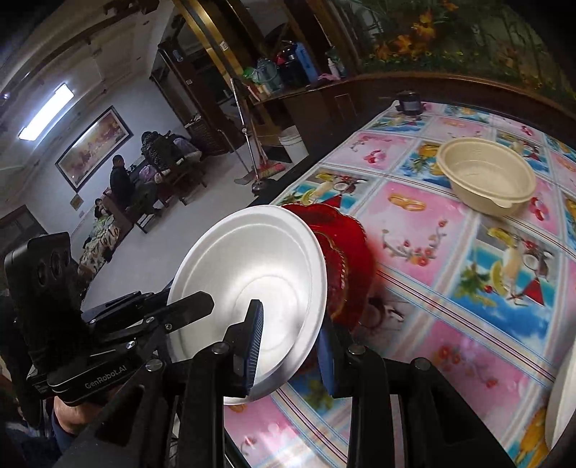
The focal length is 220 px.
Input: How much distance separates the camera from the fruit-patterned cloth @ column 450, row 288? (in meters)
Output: Approx. 0.163 meters.
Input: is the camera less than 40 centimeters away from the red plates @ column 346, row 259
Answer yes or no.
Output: Yes.
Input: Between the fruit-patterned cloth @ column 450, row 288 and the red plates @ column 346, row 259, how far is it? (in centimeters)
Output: Approx. 10.9 centimeters.
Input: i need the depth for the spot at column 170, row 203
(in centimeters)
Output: Approx. 326.5 centimeters.
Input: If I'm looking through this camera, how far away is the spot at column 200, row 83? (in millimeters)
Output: Approx. 2672 millimeters.
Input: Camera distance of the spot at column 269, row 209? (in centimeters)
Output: Approx. 15.0 centimeters.
